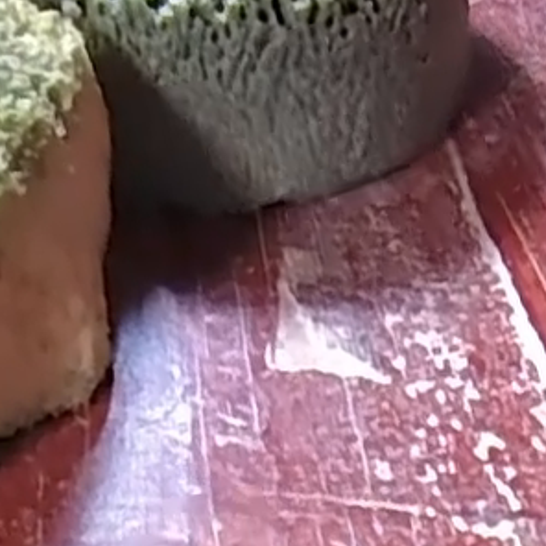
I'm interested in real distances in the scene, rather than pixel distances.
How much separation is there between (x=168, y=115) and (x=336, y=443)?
0.064 metres

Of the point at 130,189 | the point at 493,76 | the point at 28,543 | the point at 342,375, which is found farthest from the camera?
the point at 493,76

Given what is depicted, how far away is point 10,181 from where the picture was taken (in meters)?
0.157

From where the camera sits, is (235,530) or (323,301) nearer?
(235,530)

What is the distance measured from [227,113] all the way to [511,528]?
8.3cm

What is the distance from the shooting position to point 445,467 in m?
0.168

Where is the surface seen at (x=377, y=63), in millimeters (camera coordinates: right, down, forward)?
(19, -38, 201)

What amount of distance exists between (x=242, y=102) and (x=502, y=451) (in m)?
0.073

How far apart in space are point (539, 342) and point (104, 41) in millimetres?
88

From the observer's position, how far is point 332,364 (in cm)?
18.3

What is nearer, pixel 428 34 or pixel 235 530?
pixel 235 530

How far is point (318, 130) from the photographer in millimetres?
202

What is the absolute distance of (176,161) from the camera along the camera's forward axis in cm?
20.1

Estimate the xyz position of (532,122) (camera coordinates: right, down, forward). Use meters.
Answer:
(0.054, -0.031, 0.233)

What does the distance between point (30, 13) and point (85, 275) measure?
0.146 ft

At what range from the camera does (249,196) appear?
0.675 ft

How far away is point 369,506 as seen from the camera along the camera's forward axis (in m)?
0.163

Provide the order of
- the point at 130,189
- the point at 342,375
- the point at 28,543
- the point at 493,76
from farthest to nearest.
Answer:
the point at 493,76
the point at 130,189
the point at 342,375
the point at 28,543

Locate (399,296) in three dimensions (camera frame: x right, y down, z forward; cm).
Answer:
(2.2, 0.4, 19.5)

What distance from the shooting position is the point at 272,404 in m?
0.177

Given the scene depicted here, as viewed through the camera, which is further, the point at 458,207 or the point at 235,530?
the point at 458,207

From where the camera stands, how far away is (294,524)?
161 millimetres

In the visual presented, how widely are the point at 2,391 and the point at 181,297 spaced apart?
39 millimetres
